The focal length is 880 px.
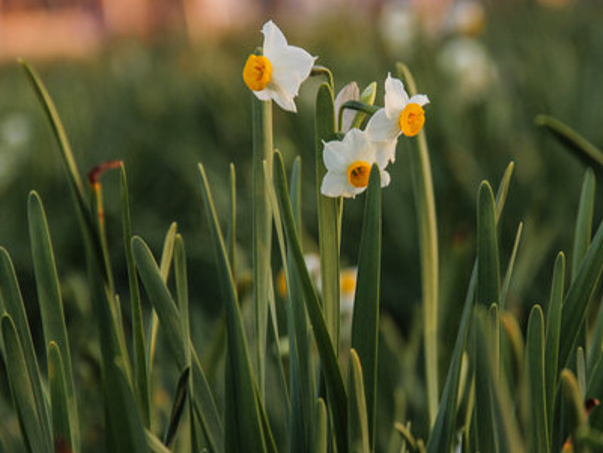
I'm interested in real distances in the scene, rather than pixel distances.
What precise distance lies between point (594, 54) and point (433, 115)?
1.08 m

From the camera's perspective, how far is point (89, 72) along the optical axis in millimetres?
4378

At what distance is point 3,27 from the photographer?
11517 mm

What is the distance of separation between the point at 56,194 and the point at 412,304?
3.50ft

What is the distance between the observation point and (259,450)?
1.84 ft

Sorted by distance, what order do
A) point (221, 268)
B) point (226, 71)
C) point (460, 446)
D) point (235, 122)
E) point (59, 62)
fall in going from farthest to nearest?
point (59, 62), point (226, 71), point (235, 122), point (460, 446), point (221, 268)

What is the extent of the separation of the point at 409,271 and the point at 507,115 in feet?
2.15

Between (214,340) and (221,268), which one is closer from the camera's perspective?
(221,268)

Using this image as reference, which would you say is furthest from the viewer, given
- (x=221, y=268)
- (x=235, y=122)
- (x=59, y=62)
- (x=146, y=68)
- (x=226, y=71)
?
(x=59, y=62)

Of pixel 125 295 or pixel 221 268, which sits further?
pixel 125 295

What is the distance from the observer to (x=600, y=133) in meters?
1.96

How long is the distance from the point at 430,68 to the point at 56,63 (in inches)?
135

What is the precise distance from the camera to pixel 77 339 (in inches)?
54.3

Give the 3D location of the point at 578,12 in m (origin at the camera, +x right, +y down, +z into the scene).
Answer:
(1.34, -1.03, 4.22)

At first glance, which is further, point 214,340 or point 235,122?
point 235,122

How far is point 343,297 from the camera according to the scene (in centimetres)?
110

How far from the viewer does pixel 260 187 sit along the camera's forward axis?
0.59 meters

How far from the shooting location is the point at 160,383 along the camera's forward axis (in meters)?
1.11

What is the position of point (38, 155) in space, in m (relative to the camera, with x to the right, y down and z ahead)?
(-0.68, -0.18, 2.33)

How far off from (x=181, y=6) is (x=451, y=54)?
34.2 feet

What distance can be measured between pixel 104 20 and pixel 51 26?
84 centimetres

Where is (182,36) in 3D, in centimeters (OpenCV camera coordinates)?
(-74, -118, 559)

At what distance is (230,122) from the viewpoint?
2577 mm
